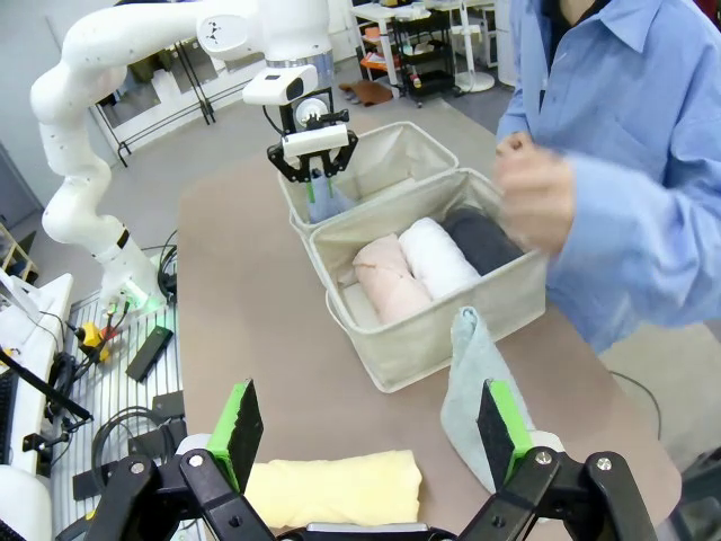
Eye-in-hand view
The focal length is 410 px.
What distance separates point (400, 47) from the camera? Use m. ~2.750 metres
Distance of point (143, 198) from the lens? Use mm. ~3018 millimetres
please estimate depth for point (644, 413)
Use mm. ~1198 millimetres
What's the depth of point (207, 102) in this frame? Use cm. ~378.6 centimetres
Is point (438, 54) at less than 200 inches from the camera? yes
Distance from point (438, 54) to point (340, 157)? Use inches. ~107.8 inches
